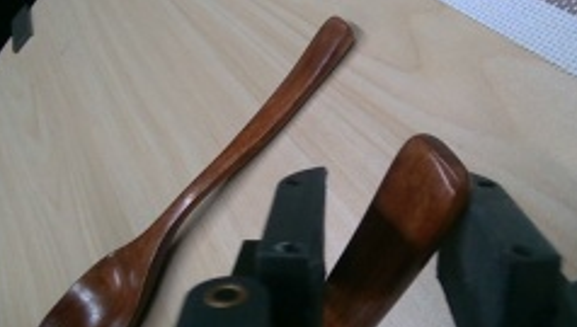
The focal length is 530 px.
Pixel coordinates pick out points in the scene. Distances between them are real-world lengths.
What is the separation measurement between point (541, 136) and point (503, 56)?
0.096 feet

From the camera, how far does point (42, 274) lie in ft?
0.897

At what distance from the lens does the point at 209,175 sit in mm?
201

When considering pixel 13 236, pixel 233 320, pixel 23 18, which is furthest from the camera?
pixel 23 18

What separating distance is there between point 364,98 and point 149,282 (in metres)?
0.108

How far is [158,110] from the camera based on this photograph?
10.20 inches

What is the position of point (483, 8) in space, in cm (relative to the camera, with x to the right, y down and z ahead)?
(6.1, -4.9, 16.1)

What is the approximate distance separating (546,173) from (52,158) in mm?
271

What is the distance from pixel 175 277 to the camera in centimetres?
20.8

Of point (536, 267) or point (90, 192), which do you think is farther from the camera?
point (90, 192)

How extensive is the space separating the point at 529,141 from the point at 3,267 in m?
0.284

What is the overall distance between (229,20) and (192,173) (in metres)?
0.075

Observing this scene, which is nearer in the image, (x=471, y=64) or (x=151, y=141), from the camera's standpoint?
(x=471, y=64)

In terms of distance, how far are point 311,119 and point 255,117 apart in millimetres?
24

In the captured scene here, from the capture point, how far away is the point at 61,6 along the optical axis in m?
0.389

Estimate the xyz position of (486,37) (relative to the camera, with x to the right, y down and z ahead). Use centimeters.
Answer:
(6.0, -3.8, 15.7)

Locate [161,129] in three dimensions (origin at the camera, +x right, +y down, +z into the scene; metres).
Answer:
(-0.059, -0.016, 0.252)

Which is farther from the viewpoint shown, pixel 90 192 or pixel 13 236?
pixel 13 236

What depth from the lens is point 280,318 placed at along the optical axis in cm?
7.4

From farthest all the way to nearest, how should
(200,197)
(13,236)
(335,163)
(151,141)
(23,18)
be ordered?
(23,18) > (13,236) > (151,141) > (200,197) > (335,163)

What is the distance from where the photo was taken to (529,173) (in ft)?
0.438

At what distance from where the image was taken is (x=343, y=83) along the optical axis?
188 millimetres

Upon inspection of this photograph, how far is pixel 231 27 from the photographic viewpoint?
24.5 centimetres
